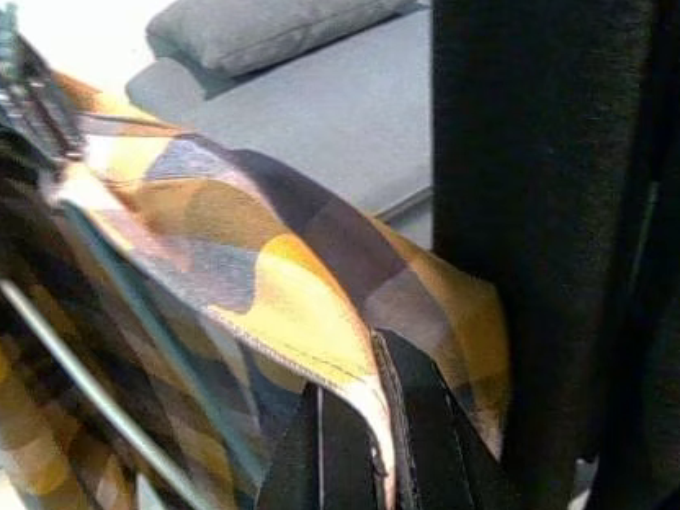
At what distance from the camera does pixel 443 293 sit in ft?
0.47

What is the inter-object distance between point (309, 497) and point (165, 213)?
7.3 cm

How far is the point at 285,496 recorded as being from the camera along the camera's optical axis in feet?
0.24

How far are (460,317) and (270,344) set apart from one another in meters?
0.06

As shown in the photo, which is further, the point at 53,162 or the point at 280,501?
the point at 53,162

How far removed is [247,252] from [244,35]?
899 mm

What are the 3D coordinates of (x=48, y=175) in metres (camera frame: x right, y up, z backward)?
(-0.068, 0.019, -0.152)

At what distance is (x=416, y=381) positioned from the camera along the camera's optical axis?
86mm

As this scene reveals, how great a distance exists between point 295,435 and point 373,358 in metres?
0.02

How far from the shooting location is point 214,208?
12.5cm

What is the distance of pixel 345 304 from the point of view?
0.10 metres

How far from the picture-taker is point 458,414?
83 millimetres

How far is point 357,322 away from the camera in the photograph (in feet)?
0.31

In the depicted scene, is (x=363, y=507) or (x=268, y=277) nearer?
(x=363, y=507)

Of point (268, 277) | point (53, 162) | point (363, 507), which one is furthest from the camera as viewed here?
point (53, 162)

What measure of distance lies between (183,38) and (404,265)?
0.91 m

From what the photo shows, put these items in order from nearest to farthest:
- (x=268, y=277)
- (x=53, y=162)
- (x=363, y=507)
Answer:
(x=363, y=507) < (x=268, y=277) < (x=53, y=162)

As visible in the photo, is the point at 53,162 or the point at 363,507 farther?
the point at 53,162

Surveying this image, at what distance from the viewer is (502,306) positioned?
0.15m

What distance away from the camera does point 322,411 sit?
8.3cm

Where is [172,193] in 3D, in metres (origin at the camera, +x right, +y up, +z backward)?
(-0.034, 0.012, -0.131)

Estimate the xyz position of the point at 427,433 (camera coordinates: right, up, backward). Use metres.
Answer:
(0.010, -0.021, -0.079)

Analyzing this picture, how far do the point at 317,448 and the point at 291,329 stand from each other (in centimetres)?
2.0
